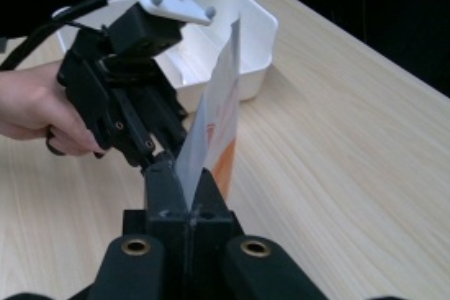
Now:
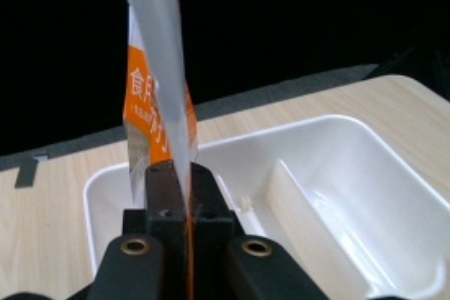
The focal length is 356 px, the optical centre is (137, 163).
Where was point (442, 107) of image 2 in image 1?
[302, 9]
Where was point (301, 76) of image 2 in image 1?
hidden
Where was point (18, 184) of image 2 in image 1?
out of view
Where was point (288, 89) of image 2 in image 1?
hidden
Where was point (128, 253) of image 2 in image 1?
on the gripper
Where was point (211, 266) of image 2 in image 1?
on the gripper
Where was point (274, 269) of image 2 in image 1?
on the gripper
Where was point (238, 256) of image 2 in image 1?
on the gripper
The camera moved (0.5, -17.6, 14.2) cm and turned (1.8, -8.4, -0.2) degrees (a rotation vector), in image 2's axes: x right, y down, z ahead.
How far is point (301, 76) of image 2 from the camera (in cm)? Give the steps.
Match in image 1: hidden, so can't triangulate
Estimated depth ≈ 114.9 cm
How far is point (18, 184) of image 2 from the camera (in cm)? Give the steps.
Match in image 1: out of view, so can't triangulate
Estimated depth ≈ 42.1 cm
